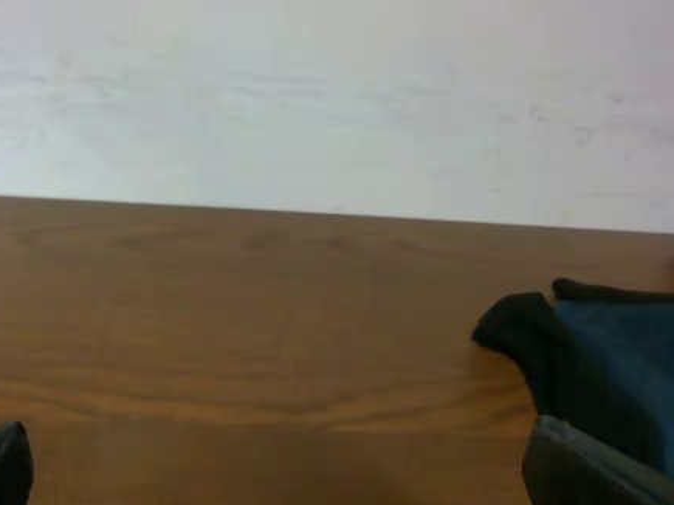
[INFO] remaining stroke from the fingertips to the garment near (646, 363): 20.9 cm
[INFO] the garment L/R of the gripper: right
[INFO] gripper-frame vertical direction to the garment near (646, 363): down
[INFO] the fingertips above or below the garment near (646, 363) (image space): below
